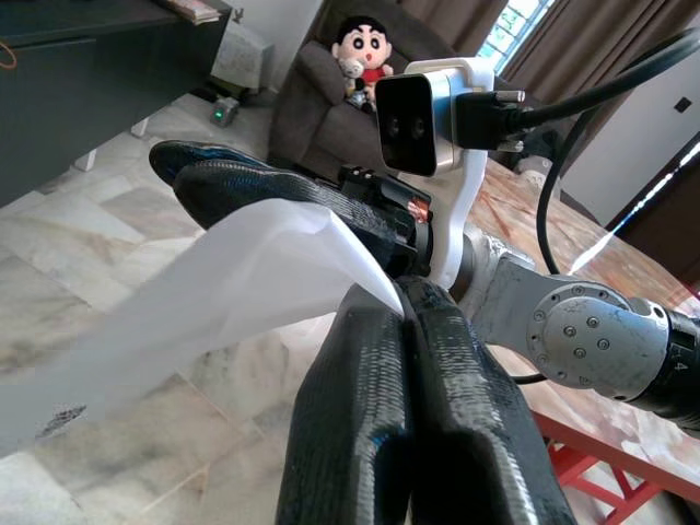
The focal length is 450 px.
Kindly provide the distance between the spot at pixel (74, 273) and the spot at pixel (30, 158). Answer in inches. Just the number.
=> 13.0
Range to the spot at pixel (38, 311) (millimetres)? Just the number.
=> 959
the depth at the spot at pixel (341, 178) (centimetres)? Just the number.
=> 19.4
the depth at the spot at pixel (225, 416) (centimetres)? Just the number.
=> 100.6
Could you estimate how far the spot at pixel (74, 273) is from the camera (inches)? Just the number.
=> 42.3
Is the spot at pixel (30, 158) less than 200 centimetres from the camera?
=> yes
